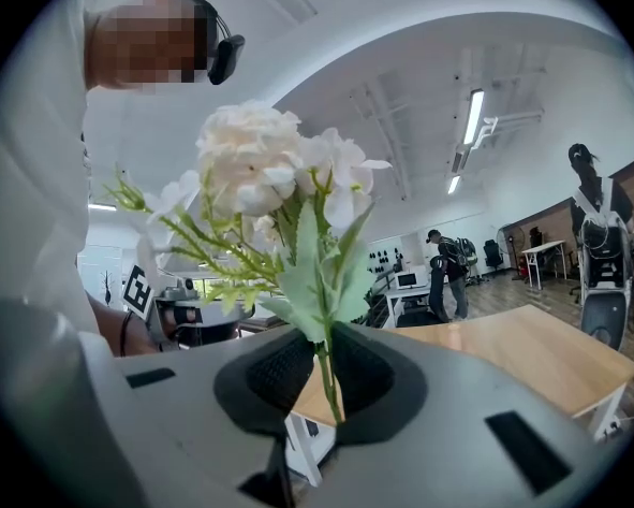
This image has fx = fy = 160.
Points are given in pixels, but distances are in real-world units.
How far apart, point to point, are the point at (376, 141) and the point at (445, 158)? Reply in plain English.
roughly 2.16 meters
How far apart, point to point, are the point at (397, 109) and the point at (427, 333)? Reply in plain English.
roughly 2.57 meters
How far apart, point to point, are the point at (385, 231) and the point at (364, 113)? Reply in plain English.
roughly 4.94 meters
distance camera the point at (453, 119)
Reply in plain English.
Estimated at 1.80 meters.
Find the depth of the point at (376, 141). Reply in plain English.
The depth is 2.59 meters.
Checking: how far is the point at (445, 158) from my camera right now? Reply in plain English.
The depth is 2.99 meters.
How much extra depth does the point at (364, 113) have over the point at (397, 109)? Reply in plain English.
My estimate is 0.35 meters.
